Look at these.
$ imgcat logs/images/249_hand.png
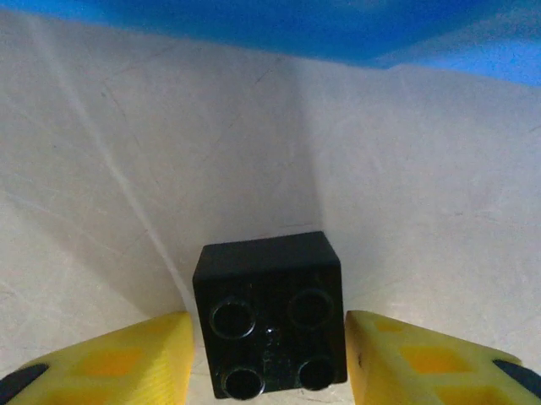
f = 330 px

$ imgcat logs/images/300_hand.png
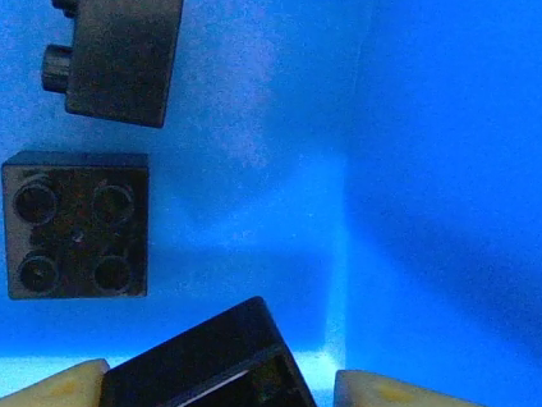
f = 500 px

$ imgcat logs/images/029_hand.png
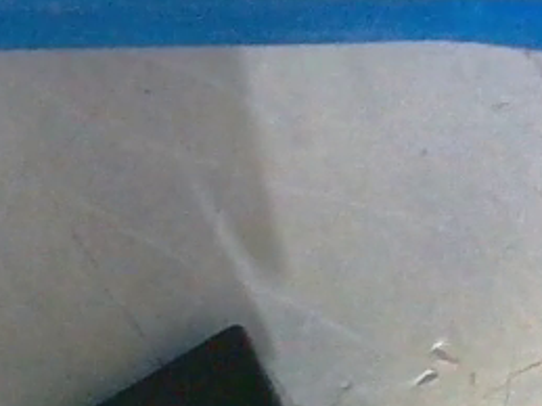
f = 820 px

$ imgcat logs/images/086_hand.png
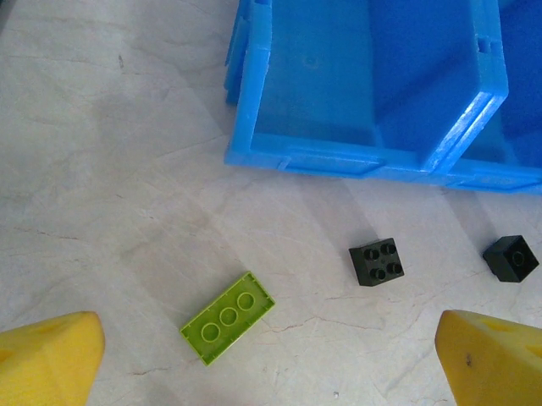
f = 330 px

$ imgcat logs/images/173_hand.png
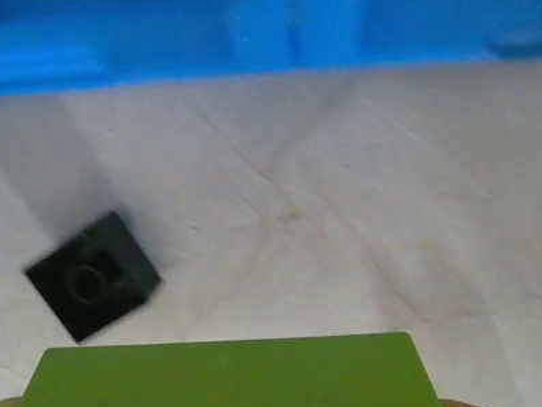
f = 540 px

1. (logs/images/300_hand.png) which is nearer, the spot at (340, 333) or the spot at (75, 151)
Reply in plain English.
Of the two, the spot at (340, 333) and the spot at (75, 151), the one nearest the camera is the spot at (75, 151).
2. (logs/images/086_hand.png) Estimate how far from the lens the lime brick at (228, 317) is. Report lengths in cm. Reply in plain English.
The lime brick at (228, 317) is at a depth of 23.5 centimeters.
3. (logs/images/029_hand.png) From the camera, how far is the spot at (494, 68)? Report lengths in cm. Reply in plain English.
The camera sees the spot at (494, 68) at a depth of 9.3 centimeters.
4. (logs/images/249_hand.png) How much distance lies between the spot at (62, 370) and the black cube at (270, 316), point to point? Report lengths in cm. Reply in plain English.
The vector from the spot at (62, 370) to the black cube at (270, 316) has a length of 4.1 centimeters.
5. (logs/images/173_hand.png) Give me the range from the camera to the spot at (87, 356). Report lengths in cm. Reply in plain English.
The spot at (87, 356) has a depth from the camera of 9.0 centimeters.
